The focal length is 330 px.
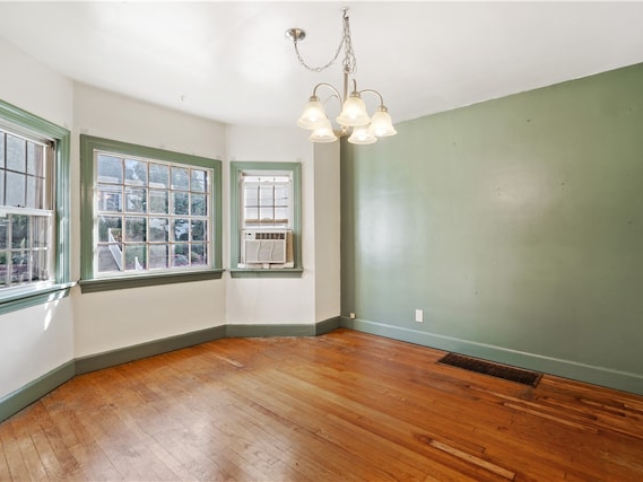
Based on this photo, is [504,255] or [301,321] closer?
[504,255]

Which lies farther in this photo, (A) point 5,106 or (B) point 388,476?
(A) point 5,106

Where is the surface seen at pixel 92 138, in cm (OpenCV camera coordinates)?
(-209, -94, 303)

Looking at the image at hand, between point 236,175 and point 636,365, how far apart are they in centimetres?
418

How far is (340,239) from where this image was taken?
4.38 meters

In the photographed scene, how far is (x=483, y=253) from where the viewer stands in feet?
10.7

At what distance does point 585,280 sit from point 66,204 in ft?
14.6

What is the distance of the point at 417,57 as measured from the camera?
2.46 meters

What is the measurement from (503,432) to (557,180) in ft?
6.96

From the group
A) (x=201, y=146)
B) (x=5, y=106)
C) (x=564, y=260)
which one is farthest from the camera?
(x=201, y=146)

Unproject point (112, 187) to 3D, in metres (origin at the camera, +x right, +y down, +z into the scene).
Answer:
(-2.03, -0.52, 3.23)

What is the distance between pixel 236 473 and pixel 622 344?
2.98 meters

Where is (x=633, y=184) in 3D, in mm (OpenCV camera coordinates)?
(2440, -441, 2513)

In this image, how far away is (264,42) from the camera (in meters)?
2.29

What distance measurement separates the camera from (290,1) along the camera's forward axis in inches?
74.5

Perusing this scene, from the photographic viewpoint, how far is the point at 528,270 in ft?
9.82

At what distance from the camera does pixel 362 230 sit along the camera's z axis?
4.19 meters

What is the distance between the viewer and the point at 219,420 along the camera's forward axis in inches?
87.9

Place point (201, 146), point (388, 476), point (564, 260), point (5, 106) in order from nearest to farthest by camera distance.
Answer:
point (388, 476) → point (5, 106) → point (564, 260) → point (201, 146)

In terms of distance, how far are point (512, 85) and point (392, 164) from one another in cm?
140

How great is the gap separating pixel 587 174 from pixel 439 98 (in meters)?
1.45

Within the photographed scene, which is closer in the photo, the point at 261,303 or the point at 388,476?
the point at 388,476

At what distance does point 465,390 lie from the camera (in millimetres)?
2630
